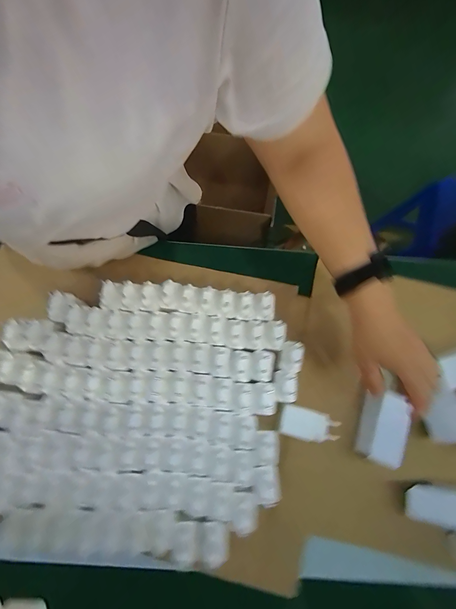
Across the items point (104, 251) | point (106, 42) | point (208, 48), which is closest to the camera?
point (106, 42)

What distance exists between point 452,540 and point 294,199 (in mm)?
477

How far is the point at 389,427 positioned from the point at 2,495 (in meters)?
0.468

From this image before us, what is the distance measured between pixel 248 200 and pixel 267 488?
108.7 cm

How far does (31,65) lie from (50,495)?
0.390 meters

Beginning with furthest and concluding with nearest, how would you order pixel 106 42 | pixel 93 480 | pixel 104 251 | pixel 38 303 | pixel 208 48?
pixel 38 303
pixel 104 251
pixel 93 480
pixel 208 48
pixel 106 42

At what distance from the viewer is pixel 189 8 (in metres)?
0.139

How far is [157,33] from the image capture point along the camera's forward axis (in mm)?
142

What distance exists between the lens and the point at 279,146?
30.3cm

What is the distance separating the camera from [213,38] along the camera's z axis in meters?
0.154

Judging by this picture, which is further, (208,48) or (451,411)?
(451,411)

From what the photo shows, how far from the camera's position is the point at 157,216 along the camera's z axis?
1.284 feet

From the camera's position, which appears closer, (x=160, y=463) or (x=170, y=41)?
(x=170, y=41)

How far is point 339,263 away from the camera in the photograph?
315 mm

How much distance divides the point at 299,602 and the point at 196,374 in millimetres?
642

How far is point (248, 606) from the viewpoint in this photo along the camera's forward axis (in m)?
0.600

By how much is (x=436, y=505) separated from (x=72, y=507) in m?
0.436

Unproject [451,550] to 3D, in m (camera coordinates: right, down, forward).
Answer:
(0.286, 0.315, 0.358)

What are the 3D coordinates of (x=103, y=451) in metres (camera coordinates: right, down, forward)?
(-0.148, 0.175, 0.333)

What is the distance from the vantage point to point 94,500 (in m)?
0.319

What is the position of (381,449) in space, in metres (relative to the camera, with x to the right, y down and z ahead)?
(0.200, 0.189, 0.365)

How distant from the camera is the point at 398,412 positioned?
37.1cm

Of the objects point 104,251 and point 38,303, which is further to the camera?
point 38,303
